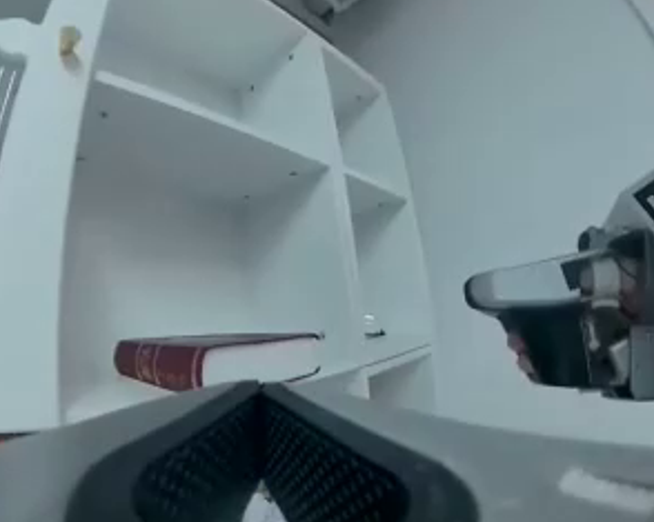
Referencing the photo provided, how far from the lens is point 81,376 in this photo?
0.379m

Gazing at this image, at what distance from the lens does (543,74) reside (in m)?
0.822

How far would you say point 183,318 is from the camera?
52.3cm

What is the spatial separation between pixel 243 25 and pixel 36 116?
484mm

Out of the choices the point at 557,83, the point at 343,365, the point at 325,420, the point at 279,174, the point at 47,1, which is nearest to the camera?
the point at 325,420

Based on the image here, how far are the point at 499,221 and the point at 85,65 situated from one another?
978 mm

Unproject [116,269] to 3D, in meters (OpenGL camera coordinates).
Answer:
(-0.314, -0.021, -0.444)

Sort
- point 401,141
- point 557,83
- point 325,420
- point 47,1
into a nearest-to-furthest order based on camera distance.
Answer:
1. point 325,420
2. point 47,1
3. point 557,83
4. point 401,141

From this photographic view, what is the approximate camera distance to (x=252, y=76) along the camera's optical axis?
2.200 feet

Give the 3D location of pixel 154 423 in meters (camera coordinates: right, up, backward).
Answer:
(-0.044, -0.045, -0.079)

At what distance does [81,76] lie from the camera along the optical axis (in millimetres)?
217

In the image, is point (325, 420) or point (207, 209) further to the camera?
point (207, 209)

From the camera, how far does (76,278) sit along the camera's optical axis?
1.293 feet

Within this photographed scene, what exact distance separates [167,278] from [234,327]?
6.24 inches

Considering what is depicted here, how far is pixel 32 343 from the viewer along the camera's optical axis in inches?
6.86

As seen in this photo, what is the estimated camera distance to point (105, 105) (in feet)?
0.926

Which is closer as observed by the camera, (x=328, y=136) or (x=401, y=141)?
(x=328, y=136)

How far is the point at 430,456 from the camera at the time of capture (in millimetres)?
72

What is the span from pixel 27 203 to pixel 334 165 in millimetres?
448

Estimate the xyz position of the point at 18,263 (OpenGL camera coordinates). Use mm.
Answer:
(-209, -8, -172)

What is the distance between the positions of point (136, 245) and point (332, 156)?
35.6 cm

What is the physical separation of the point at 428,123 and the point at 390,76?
0.253m

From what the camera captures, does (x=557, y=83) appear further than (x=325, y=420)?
Yes
